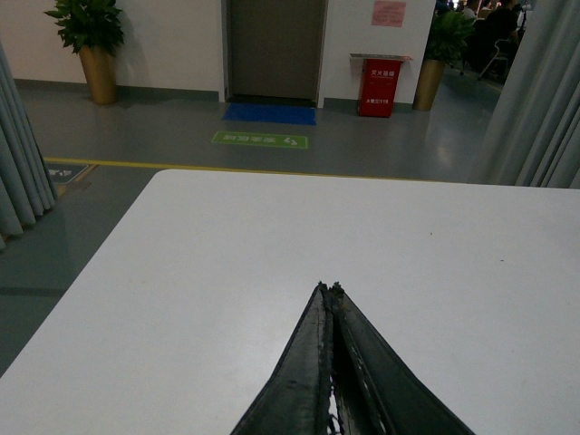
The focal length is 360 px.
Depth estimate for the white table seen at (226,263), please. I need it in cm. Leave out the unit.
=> 46.5
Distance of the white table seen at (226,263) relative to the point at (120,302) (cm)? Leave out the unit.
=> 13.0
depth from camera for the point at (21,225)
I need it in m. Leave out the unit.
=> 1.497
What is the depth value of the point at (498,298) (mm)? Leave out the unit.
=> 435
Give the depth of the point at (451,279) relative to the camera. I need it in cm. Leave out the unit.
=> 46.1
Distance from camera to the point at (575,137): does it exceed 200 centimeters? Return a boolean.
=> False
